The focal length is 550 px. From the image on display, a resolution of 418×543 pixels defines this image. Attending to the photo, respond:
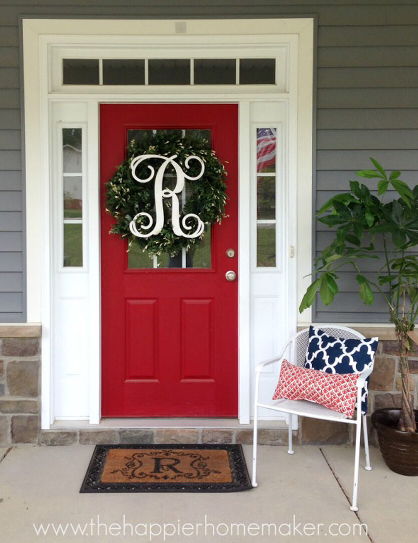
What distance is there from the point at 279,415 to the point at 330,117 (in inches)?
73.3

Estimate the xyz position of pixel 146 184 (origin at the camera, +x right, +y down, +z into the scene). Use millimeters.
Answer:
(-379, -530, 3374)

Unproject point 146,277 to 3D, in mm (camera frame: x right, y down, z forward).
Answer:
(-390, 36, 3473)

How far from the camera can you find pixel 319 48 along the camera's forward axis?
328cm

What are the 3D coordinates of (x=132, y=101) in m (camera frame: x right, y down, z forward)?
(-0.46, -1.04, 3.38)

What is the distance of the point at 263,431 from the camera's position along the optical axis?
335 cm

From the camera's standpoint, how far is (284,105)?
11.1 ft

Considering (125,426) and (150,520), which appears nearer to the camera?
(150,520)

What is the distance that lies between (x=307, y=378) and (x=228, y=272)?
868 millimetres

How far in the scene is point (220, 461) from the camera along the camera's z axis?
311cm

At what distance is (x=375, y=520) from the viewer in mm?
2528

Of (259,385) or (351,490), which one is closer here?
(351,490)

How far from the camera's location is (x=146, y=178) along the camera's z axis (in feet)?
11.1

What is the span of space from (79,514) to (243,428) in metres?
1.16

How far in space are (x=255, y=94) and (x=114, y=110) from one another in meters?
0.87

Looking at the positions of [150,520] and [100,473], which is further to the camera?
[100,473]

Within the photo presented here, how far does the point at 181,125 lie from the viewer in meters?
3.42

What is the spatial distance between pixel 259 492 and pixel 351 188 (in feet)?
5.41

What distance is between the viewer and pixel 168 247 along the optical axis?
3387mm

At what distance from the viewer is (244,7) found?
129 inches

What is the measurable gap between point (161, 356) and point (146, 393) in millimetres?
251
